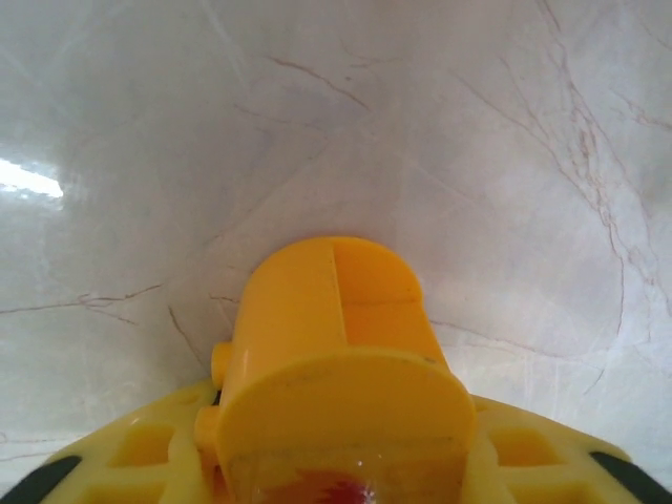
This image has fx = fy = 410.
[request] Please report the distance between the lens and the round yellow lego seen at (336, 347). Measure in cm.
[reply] ~5.6 centimeters.
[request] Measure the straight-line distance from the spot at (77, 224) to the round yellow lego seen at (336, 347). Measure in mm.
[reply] ~48 millimeters.
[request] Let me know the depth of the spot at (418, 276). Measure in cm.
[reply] ~9.2 centimeters.
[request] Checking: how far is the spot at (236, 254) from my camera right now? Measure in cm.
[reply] ~7.8 centimeters.
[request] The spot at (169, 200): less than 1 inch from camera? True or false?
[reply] False.
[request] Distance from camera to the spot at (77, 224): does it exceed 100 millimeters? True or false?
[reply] False.
